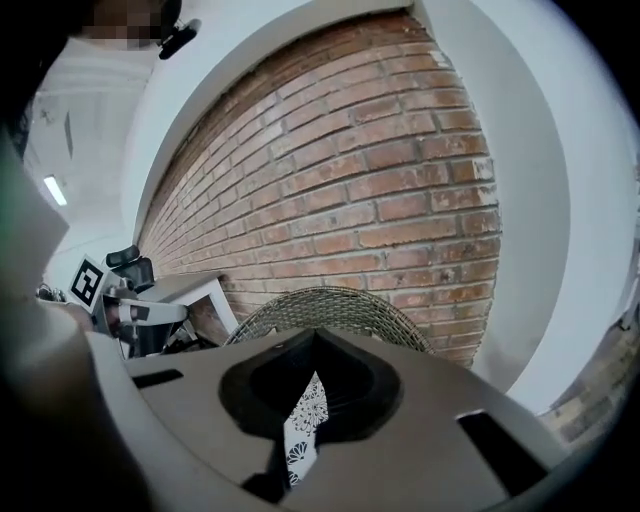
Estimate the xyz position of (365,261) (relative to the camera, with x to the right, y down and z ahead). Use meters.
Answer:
(0.116, 0.020, 0.379)

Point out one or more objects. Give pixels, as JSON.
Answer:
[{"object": "fabric", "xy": [302, 425]}]

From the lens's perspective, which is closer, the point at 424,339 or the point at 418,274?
the point at 424,339

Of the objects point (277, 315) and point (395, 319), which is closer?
point (395, 319)

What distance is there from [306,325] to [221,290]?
0.472 meters

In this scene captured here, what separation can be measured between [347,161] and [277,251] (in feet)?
1.084

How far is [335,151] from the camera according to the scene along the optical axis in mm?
325

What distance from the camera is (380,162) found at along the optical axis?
29.8 cm

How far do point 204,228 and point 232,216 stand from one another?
244 mm

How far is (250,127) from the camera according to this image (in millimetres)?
380

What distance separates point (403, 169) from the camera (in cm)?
28.4

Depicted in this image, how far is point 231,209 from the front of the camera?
1.653ft

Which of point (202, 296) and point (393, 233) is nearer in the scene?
point (393, 233)

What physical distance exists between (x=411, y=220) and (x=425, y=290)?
0.184 metres

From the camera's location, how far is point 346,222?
36.8 cm

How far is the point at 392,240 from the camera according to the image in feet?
1.110

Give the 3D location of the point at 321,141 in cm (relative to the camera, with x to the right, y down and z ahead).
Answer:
(0.2, -28.2, 32.8)

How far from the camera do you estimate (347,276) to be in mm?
409
